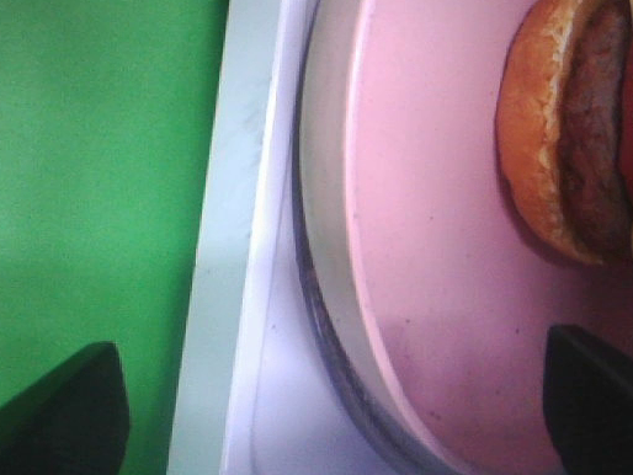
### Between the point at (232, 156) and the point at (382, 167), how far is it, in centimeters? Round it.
4 cm.

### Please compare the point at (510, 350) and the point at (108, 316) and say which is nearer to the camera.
The point at (108, 316).

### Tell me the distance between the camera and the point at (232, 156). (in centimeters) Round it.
16 cm.

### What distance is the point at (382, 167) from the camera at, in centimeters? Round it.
17 cm.

